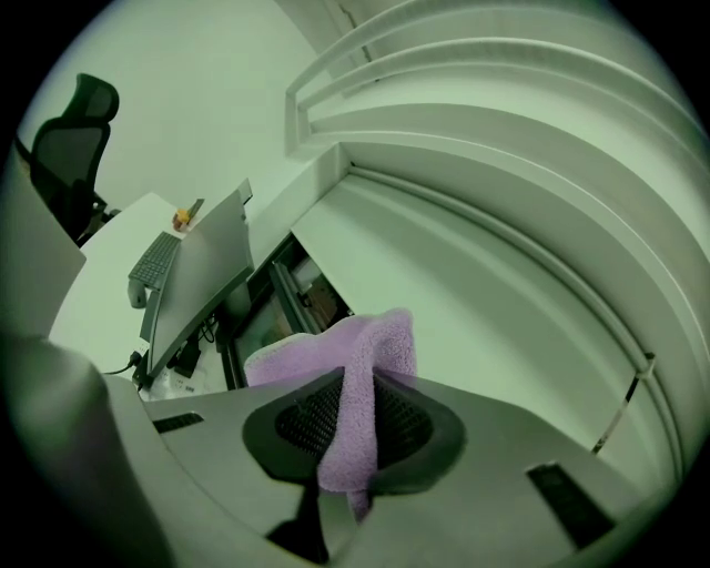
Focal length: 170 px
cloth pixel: (361, 383)
